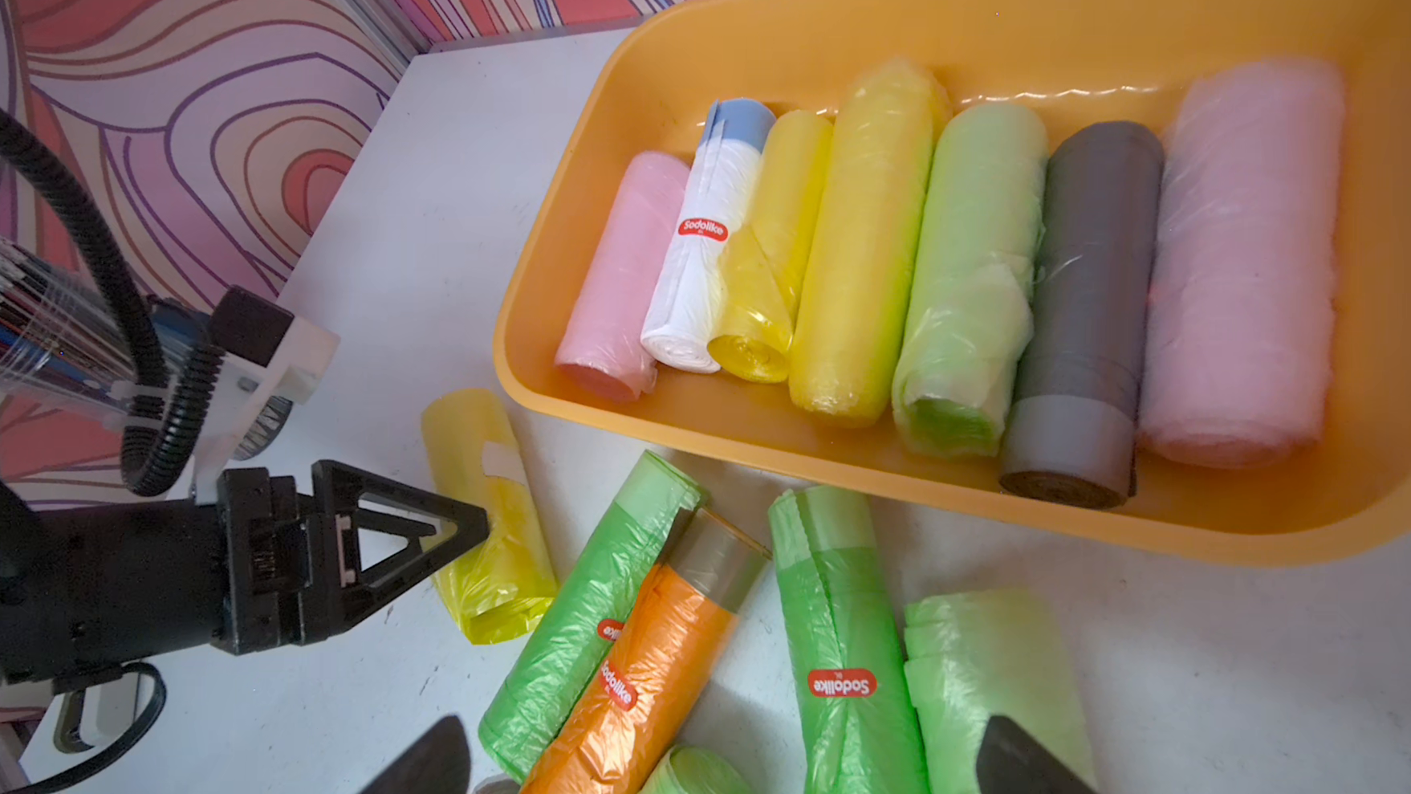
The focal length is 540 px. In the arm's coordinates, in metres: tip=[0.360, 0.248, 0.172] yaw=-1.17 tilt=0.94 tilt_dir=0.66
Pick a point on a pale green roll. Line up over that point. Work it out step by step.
Pale green roll: at (969, 311)
Spot straight below the gripper: (834, 727)
Error right in the image ≈ 0.068 m
Error up in the image ≈ 0.137 m
Image right, in the arm's axes = (cos(yaw), sin(yaw)) = (cos(-1.17), sin(-1.17)) = (0.390, -0.921)
Image up, in the arm's axes = (-sin(yaw), cos(yaw)) = (0.921, 0.390)
Move = error right × image right + error up × image up = 0.068 × (0.390, -0.921) + 0.137 × (0.921, 0.390) = (0.153, -0.009) m
New position = tip + move = (0.360, 0.248) + (0.153, -0.009) = (0.513, 0.239) m
Length of the move = √(0.153² + (-0.009)²) = 0.153 m
Lined up before moving (within 0.02 m)? 0.153 ≥ 0.02, so no
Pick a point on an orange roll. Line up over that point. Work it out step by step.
Orange roll: at (589, 773)
Spot straight below the gripper: (834, 727)
Error right in the image ≈ -0.105 m
Error up in the image ≈ -0.017 m
Image right, in the arm's axes = (cos(yaw), sin(yaw)) = (cos(-1.17), sin(-1.17)) = (0.390, -0.921)
Image up, in the arm's axes = (-sin(yaw), cos(yaw)) = (0.921, 0.390)
Move = error right × image right + error up × image up = -0.105 × (0.390, -0.921) + (-0.017) × (0.921, 0.390) = (-0.057, 0.090) m
New position = tip + move = (0.360, 0.248) + (-0.057, 0.090) = (0.303, 0.338) m
Length of the move = √((-0.057)² + 0.090²) = 0.107 m
Lined up before moving (within 0.02 m)? 0.107 ≥ 0.02, so no
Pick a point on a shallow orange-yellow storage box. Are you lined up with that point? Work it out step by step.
Shallow orange-yellow storage box: at (1081, 37)
Spot straight below the gripper: (834, 727)
Error right in the image ≈ 0.144 m
Error up in the image ≈ 0.281 m
Image right, in the arm's axes = (cos(yaw), sin(yaw)) = (cos(-1.17), sin(-1.17)) = (0.390, -0.921)
Image up, in the arm's axes = (-sin(yaw), cos(yaw)) = (0.921, 0.390)
Move = error right × image right + error up × image up = 0.144 × (0.390, -0.921) + 0.281 × (0.921, 0.390) = (0.315, -0.023) m
New position = tip + move = (0.360, 0.248) + (0.315, -0.023) = (0.675, 0.225) m
Length of the move = √(0.315² + (-0.023)²) = 0.316 m
Lined up (within 0.02 m)? 0.316 ≥ 0.02, so no
